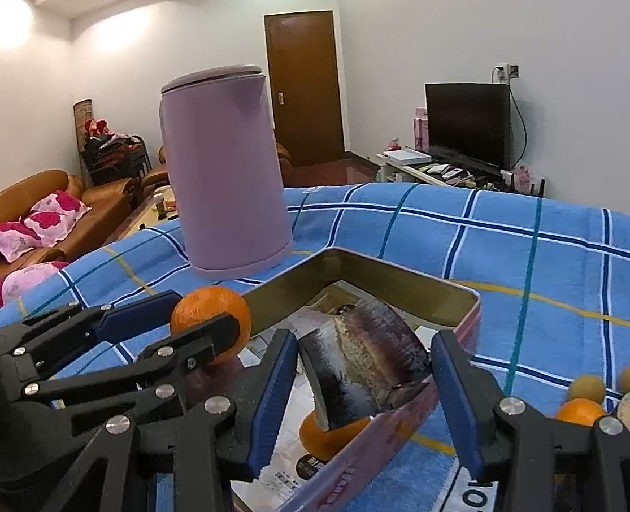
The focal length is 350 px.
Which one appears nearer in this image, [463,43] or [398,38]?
[463,43]

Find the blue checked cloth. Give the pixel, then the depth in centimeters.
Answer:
(611,267), 23.5 centimeters

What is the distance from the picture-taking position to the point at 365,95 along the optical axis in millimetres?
3419

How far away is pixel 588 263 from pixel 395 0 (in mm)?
3014

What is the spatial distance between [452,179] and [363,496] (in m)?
1.80

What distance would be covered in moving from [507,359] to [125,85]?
471.7 cm

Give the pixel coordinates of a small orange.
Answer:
(324,435)

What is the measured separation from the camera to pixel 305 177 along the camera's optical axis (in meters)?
3.79

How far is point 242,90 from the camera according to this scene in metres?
0.32

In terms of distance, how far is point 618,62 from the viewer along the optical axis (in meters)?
0.78

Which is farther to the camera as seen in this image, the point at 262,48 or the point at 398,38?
the point at 262,48

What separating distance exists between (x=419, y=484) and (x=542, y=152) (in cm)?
171.0

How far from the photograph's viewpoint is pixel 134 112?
12.011 ft

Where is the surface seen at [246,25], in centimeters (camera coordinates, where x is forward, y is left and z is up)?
(356.3, 94.6, 281.9)

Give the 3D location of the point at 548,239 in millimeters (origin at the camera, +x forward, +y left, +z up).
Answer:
(283, -227, 15)

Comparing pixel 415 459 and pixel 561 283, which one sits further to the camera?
pixel 561 283

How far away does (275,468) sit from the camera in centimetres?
17.3

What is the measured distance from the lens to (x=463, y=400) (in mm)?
74

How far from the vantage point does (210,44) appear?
3.57 metres
